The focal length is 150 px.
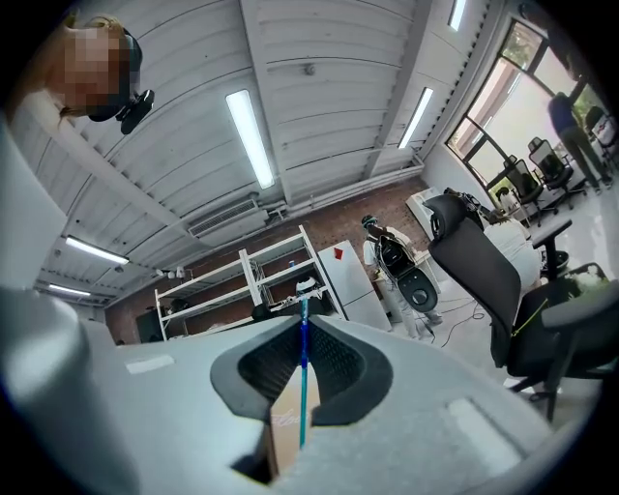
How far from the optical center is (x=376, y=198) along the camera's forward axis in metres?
3.10

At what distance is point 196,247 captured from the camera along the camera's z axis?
112.17 inches

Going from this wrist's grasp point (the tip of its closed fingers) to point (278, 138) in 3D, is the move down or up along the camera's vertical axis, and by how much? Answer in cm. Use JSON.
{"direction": "up", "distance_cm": 130.4}

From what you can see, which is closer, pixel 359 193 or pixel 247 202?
pixel 247 202

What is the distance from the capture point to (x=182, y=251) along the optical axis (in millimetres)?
2751

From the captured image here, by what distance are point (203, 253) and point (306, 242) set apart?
89.19 inches

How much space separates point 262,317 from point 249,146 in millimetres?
1828

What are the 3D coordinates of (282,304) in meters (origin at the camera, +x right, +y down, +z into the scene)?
(-0.296, 0.768, 1.785)

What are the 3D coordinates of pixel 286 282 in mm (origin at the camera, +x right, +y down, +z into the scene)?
(-342, 685, 2535)

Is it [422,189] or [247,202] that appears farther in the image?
[422,189]

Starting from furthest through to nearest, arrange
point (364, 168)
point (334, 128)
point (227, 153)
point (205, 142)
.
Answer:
1. point (364, 168)
2. point (334, 128)
3. point (227, 153)
4. point (205, 142)

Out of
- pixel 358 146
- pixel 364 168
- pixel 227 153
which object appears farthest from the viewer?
pixel 364 168

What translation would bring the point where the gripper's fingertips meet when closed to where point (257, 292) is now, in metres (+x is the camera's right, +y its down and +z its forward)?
(-0.658, 0.613, 1.803)

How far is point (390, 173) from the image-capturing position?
2797 mm

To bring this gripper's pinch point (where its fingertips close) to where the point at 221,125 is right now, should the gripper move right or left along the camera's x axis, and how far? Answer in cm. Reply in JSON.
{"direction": "left", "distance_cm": 92.0}

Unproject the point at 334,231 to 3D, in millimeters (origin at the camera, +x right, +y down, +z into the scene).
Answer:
(560, -254, 2873)

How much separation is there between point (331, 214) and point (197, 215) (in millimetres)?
2551

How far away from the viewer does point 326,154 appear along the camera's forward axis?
222.2 cm

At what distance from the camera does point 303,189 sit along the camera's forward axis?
281.4 cm

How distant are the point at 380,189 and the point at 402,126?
149.2 centimetres

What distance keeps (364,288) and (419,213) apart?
2.32 m

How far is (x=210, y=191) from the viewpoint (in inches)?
75.94

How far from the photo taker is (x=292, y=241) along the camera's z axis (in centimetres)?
222.3

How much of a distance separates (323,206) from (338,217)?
391 mm

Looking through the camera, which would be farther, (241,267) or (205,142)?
(241,267)

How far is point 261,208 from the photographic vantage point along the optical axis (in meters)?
2.54

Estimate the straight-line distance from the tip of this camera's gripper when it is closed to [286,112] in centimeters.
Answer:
207.1
